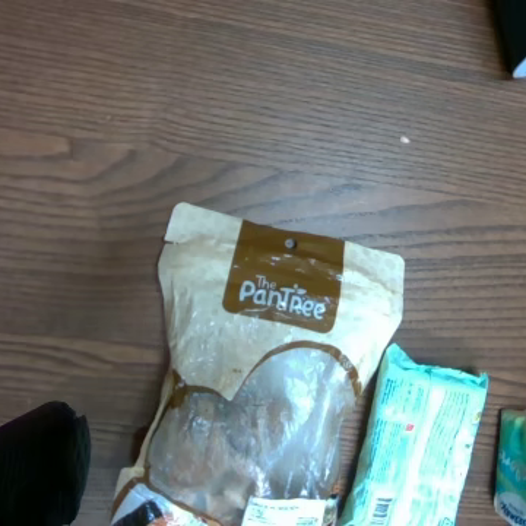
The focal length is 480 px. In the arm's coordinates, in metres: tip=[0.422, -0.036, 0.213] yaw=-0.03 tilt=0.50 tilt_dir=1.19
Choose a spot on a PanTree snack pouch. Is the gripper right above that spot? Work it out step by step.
PanTree snack pouch: at (285, 298)
Spot straight below the gripper: (247, 324)
Error right in the image: about 0.023 m
Error up in the image: about 0.015 m
Image right, in the arm's axes = (cos(yaw), sin(yaw)) = (cos(-0.03), sin(-0.03)) = (1.000, -0.030)
Image up, in the arm's axes = (-sin(yaw), cos(yaw)) = (0.030, 1.000)
Move = error right * image right + error up * image up = 0.023 * (1.000, -0.030) + 0.015 * (0.030, 1.000) = (0.023, 0.014) m
Target = tip + move = (0.422, -0.036) + (0.023, 0.014) = (0.445, -0.022) m
Distance to move = sqrt(0.023^2 + 0.014^2) = 0.027 m
Lined up (within 0.02 m)? 0.027 >= 0.02, so no
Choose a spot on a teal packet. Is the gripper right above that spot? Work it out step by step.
Teal packet: at (428, 403)
Spot straight below the gripper: (247, 324)
Error right in the image: about 0.116 m
Error up in the image: about -0.054 m
Image right, in the arm's axes = (cos(yaw), sin(yaw)) = (cos(-0.03), sin(-0.03)) = (1.000, -0.030)
Image up, in the arm's axes = (-sin(yaw), cos(yaw)) = (0.030, 1.000)
Move = error right * image right + error up * image up = 0.116 * (1.000, -0.030) + (-0.054) * (0.030, 1.000) = (0.114, -0.057) m
Target = tip + move = (0.422, -0.036) + (0.114, -0.057) = (0.536, -0.093) m
Distance to move = sqrt(0.114^2 + (-0.057)^2) = 0.127 m
Lined up (within 0.02 m)? 0.127 >= 0.02, so no
